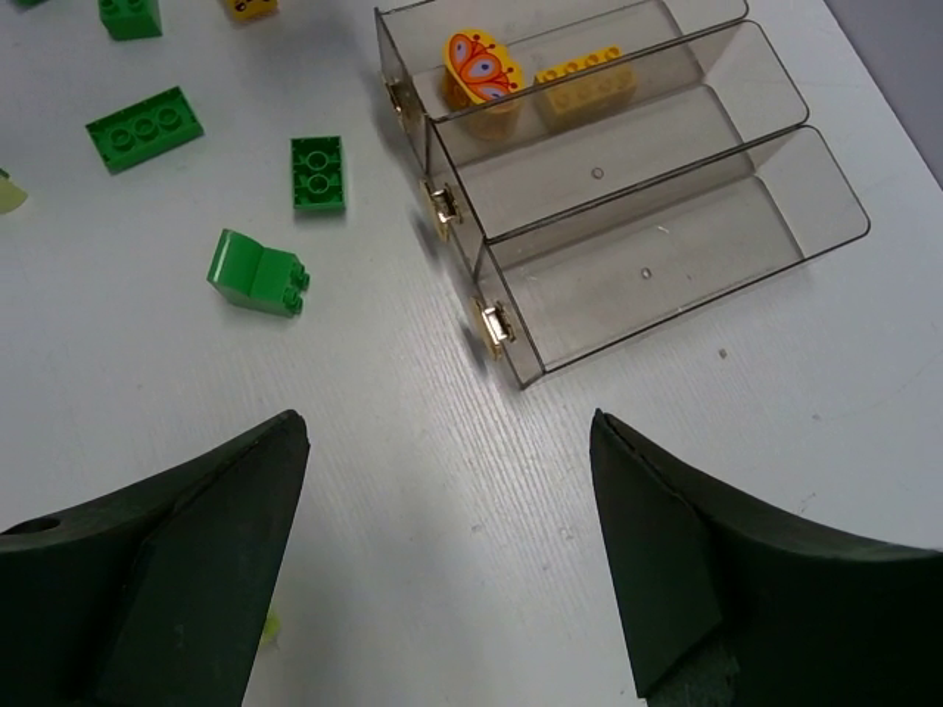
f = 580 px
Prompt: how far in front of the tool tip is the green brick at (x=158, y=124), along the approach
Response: About 27.4 cm.

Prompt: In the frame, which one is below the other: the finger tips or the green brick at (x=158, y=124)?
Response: The finger tips.

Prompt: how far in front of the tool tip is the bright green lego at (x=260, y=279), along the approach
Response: About 16.5 cm.

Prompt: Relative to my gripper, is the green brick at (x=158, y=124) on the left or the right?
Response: Left!

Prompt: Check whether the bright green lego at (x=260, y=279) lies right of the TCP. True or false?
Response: false

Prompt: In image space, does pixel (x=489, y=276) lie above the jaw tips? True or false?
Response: True.

